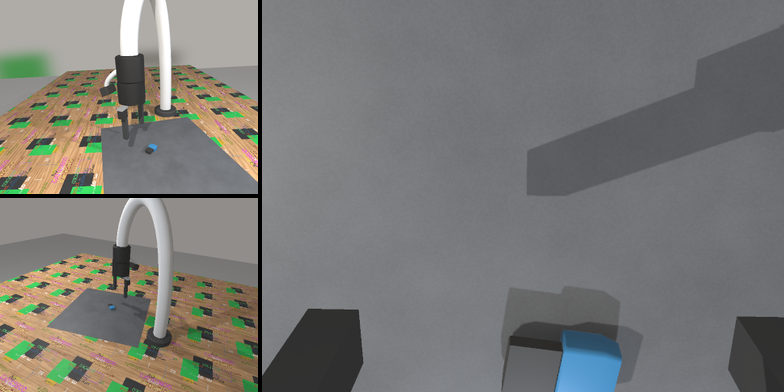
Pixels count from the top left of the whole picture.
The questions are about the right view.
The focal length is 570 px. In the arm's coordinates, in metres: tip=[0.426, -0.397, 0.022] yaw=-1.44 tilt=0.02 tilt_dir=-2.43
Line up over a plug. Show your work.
Plug: pixel (561, 364)
Spot straight below the gripper: (538, 225)
Offset right in the picture ≈ 0.007 m
Offset up in the picture ≈ -0.043 m
Picture right, in the arm's axes = (cos(yaw), sin(yaw)) = (cos(-1.44), sin(-1.44)) = (0.130, -0.991)
Picture up, in the arm's axes = (-sin(yaw), cos(yaw)) = (0.991, 0.130)
Move = offset right × picture right + offset up × picture up = 0.007 × (0.130, -0.991) + (-0.043) × (0.991, 0.130) = (-0.042, -0.013) m
Goal = tip + move = (0.426, -0.397) + (-0.042, -0.013) = (0.384, -0.410) m
Length of the move = √((-0.042)² + (-0.013)²) = 0.044 m
Lined up before moving (within 0.02 m)? 0.044 ≥ 0.02, so no
